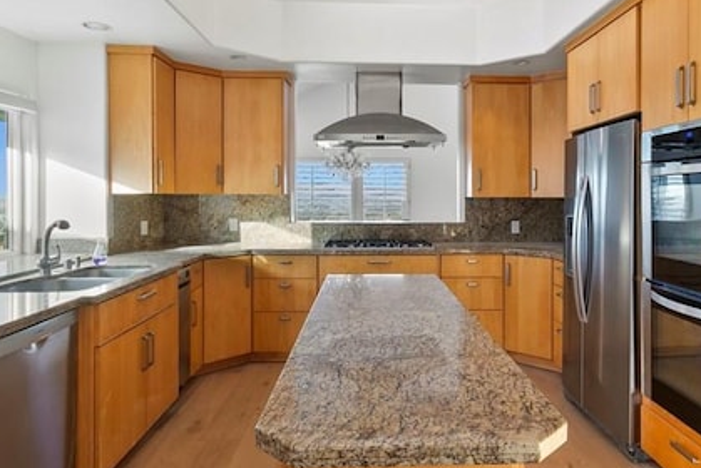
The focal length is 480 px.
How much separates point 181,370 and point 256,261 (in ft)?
2.90

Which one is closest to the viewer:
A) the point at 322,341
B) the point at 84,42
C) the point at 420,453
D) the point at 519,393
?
the point at 420,453

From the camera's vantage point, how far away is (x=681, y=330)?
1873 millimetres

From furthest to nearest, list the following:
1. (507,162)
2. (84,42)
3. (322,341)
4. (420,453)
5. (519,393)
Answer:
1. (507,162)
2. (84,42)
3. (322,341)
4. (519,393)
5. (420,453)

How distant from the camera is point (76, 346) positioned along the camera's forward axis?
7.11 ft

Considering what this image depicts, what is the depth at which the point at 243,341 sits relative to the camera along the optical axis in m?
3.78

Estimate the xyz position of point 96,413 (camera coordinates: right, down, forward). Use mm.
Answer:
(-1077, 764, 2256)

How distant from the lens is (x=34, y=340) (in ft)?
6.13

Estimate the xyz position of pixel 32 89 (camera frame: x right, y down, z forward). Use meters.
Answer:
(-1.97, -0.92, 3.16)

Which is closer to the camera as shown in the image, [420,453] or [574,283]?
[420,453]

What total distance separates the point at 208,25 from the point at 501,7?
2.02m

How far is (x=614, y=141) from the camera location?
225 cm

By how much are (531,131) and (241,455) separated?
3.06m

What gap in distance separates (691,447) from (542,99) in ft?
8.83

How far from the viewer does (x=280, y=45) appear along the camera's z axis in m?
3.45

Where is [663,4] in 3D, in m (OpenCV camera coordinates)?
(1.39, -1.02, 1.89)

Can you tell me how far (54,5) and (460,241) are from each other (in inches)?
127

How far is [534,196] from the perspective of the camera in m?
3.76

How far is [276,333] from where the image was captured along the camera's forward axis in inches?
149

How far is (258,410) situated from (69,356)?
1.27 metres

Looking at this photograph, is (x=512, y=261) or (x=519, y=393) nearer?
(x=519, y=393)

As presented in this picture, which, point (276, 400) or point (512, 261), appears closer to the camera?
point (276, 400)

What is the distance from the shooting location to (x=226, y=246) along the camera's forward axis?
4015 millimetres
